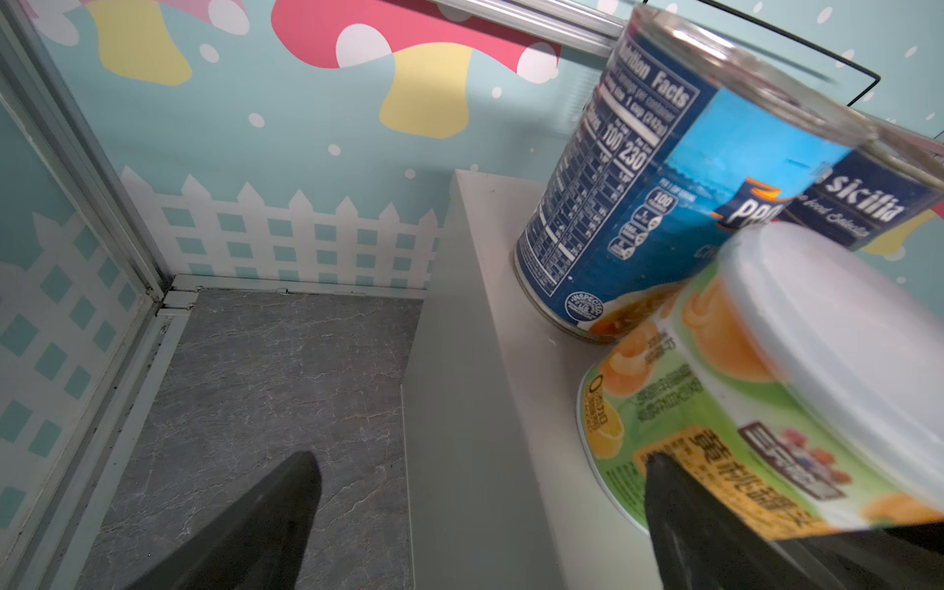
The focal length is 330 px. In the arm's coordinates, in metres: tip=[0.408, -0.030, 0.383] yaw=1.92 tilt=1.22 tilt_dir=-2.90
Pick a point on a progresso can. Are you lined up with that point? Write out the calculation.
Progresso can: pixel (638, 204)
Going straight down, the gripper lands at: (378, 573)
Error right in the image ~ 0.046 m
Error up in the image ~ 0.071 m
Image right, in the arm's axes = (cos(yaw), sin(yaw)) = (cos(1.92), sin(1.92)) = (-0.342, 0.940)
Image up, in the arm's axes = (-sin(yaw), cos(yaw)) = (-0.940, -0.342)
Move = error right * image right + error up * image up = 0.046 * (-0.342, 0.940) + 0.071 * (-0.940, -0.342) = (-0.082, 0.019) m
Target = tip + move = (0.408, -0.030) + (-0.082, 0.019) = (0.326, -0.011) m
Distance to move = sqrt((-0.082)**2 + 0.019**2) = 0.084 m
Lined up (within 0.02 m)? 0.084 >= 0.02, so no
